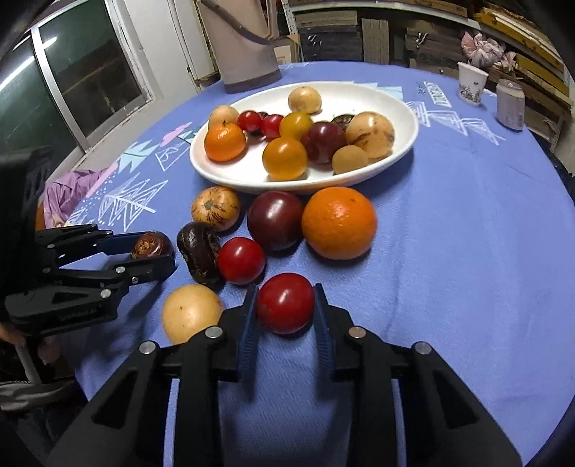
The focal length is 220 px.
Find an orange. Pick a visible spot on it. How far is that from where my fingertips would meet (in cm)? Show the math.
Where the fingertips would meet: at (286, 297), depth ≈ 12.9 cm
Orange: at (338, 219), depth ≈ 11.9 cm
Ahead = object depth - fingertip depth = 11.9 - 12.9 = -1.0 cm
Right of the fingertips ≈ 2.9 cm
Down from the fingertips ≈ -4.6 cm
Total distance = √(ahead² + right² + down²) = √((-1.0)² + 2.9² + (-4.6)²) = 5.5 cm
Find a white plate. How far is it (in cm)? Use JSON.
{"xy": [244, 174], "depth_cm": 21.1}
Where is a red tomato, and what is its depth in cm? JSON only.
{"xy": [286, 300], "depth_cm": 10.6}
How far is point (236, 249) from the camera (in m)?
0.132
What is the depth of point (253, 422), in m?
0.090
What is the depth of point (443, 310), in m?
0.105
